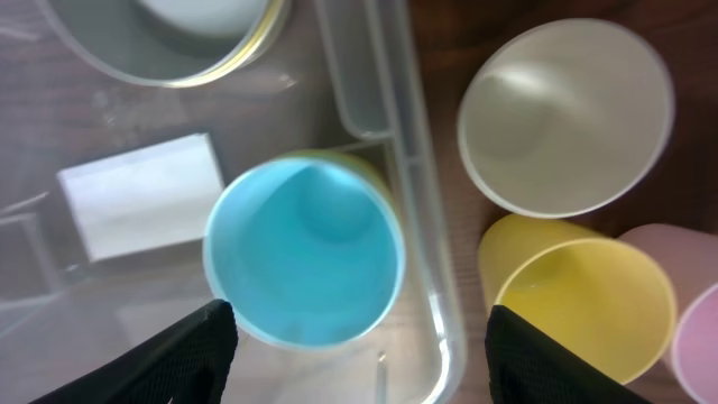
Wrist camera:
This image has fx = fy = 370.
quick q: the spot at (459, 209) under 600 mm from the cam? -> Yes.
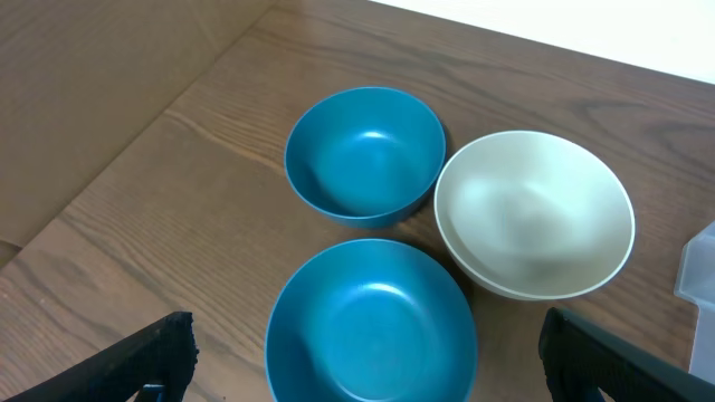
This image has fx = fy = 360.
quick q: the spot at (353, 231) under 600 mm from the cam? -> Yes.
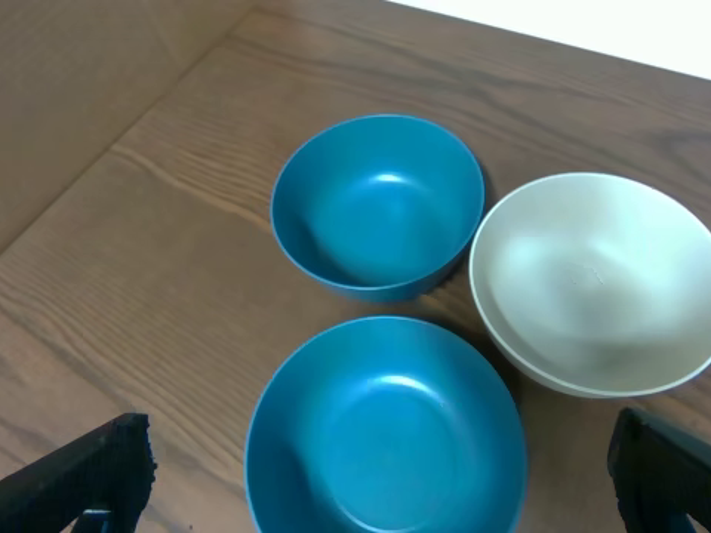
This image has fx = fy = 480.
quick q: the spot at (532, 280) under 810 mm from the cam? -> Yes.
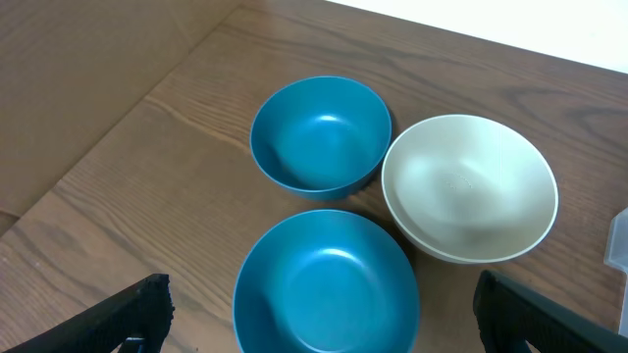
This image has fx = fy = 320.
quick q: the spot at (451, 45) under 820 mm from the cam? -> Yes.
